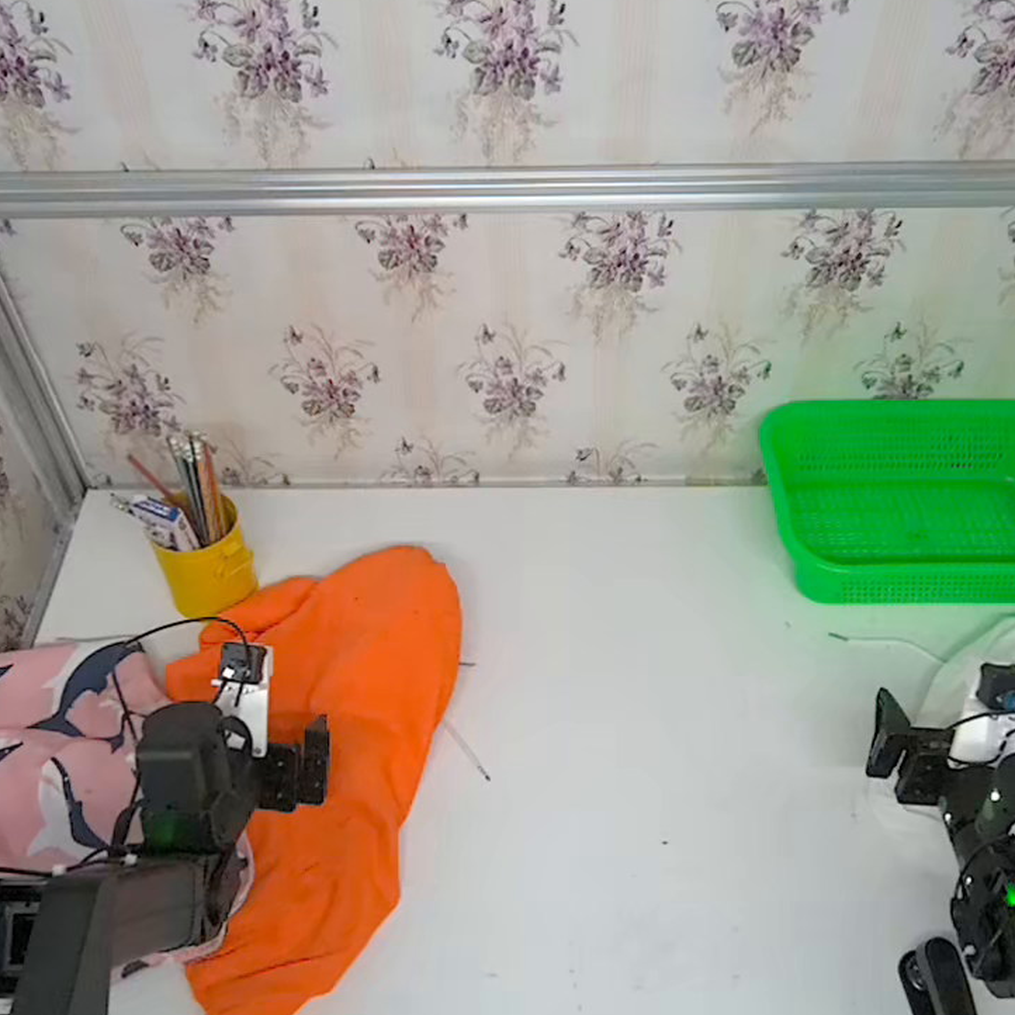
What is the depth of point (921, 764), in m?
0.830
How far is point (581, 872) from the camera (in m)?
0.918
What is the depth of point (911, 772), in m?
0.838
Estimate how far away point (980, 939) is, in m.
0.717
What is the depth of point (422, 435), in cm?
122.3
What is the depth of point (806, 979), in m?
0.867
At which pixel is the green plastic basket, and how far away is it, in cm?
(880, 503), 122.7 cm
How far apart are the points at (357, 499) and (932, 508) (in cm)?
68.8
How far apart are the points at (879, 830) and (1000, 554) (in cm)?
40.0
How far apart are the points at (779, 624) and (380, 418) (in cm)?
51.3
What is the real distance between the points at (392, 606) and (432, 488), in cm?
26.0
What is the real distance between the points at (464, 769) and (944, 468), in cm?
64.3
